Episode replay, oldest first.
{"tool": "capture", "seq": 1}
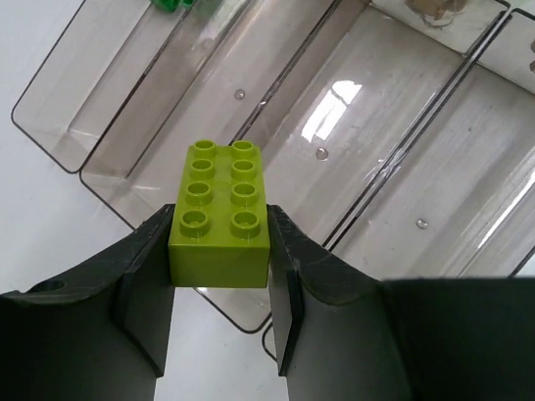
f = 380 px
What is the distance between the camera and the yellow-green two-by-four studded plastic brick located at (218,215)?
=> Approximately 5 inches.
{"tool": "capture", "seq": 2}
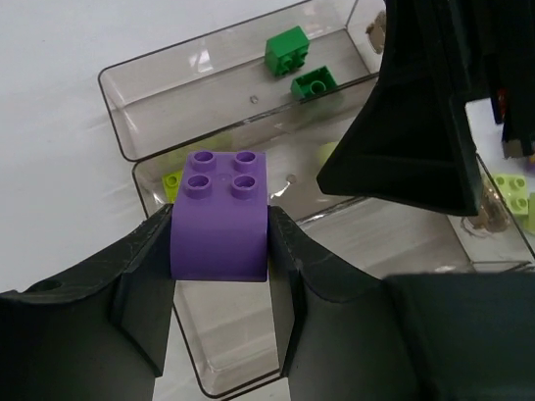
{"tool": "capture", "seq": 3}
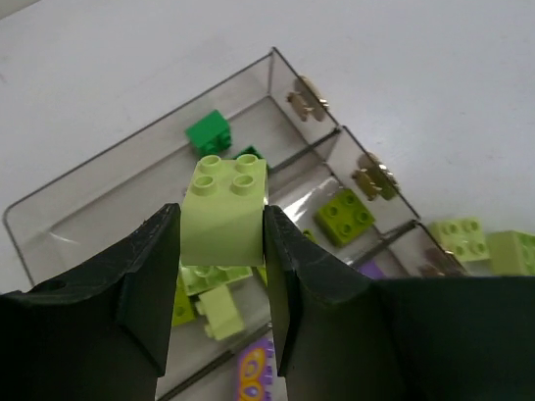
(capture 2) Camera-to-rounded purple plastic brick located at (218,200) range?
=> Approximately 5 inches.
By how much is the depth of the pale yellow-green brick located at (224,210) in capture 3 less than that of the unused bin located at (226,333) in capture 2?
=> 6 inches.
